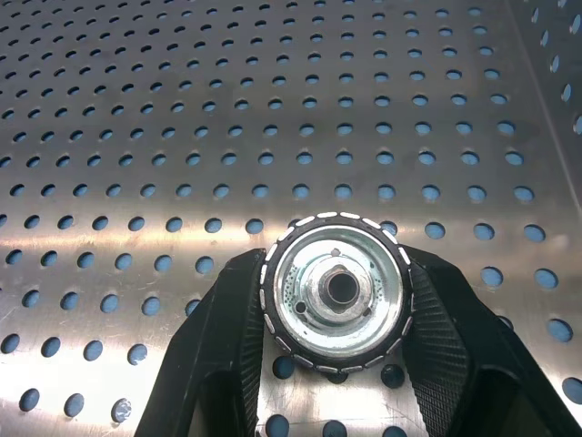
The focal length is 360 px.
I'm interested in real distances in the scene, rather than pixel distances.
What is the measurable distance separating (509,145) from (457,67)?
0.157 feet

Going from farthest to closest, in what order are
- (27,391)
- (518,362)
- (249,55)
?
(249,55), (27,391), (518,362)

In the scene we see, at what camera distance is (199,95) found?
17.6 centimetres

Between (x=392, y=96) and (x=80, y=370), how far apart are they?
6.40 inches

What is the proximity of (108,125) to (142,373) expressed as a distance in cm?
11.9

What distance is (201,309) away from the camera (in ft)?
0.252

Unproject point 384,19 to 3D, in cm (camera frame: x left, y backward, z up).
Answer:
(-5.2, -18.8, 10.6)

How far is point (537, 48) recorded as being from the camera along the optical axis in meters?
0.159

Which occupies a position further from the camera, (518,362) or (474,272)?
(474,272)

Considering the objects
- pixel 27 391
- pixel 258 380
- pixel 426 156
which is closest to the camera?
pixel 258 380

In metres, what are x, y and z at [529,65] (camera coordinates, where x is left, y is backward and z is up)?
(-0.109, -0.158, 0.069)

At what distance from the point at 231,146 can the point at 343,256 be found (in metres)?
0.082

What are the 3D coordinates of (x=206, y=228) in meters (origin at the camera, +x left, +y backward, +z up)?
(0.031, -0.138, -0.004)

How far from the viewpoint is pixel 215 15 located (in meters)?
0.211

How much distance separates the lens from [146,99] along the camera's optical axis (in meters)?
0.179

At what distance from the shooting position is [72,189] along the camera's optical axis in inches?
6.07

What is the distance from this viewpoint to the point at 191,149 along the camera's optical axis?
15.7 cm

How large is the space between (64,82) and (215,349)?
0.198 m

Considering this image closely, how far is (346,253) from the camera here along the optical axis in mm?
98

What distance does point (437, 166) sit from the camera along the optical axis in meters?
0.138

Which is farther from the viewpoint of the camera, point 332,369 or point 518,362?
point 332,369

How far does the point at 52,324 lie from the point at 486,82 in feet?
0.650

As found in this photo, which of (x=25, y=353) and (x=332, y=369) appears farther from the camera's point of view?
(x=25, y=353)
